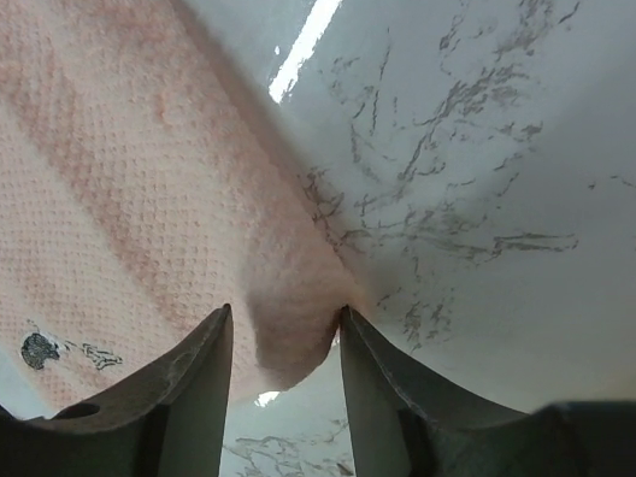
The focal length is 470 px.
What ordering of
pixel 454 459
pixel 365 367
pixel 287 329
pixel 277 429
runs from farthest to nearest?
pixel 277 429 → pixel 287 329 → pixel 365 367 → pixel 454 459

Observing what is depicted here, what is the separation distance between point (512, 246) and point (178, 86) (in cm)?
10.0

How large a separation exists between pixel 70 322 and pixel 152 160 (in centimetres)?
11.6

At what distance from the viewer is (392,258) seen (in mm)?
140

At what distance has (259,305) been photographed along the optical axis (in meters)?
0.148

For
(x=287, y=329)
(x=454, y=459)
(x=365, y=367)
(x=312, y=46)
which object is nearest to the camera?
(x=454, y=459)

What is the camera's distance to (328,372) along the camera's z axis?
0.172 metres

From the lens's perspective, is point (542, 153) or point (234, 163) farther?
point (234, 163)

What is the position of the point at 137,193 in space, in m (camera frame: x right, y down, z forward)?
(-0.063, -0.016, 0.161)

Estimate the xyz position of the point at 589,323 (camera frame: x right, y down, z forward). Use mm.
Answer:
(70, 22, 124)

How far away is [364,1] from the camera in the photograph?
114mm

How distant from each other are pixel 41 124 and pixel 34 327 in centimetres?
12.7

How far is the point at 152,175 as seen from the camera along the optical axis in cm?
15.5

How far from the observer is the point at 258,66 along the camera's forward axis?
132 mm

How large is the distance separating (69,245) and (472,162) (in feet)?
0.520

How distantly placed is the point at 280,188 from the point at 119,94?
2.24 inches

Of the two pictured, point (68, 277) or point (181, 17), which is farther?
point (68, 277)

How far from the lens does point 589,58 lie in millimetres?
101

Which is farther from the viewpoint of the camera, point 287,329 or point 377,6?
point 287,329

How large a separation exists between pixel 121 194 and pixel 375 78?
0.097 meters

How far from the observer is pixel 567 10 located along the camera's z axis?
9.9cm

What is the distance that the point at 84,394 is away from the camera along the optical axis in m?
0.246

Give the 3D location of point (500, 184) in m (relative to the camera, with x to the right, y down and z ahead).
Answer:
(0.045, -0.013, 0.119)
